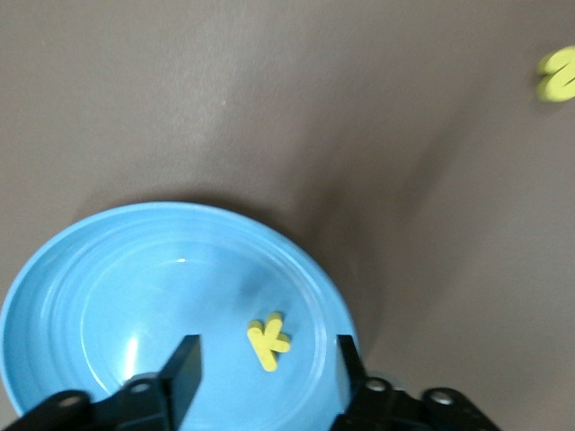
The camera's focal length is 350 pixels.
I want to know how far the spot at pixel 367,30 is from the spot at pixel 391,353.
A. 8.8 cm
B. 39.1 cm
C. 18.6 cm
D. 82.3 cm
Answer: C.
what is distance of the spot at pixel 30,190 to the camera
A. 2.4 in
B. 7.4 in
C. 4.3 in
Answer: B.
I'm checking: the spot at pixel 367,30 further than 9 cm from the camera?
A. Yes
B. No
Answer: A.
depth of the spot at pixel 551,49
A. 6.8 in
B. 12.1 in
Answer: A.
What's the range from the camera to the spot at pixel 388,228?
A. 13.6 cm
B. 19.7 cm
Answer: B.
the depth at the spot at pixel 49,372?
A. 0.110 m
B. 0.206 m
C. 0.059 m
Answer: B.
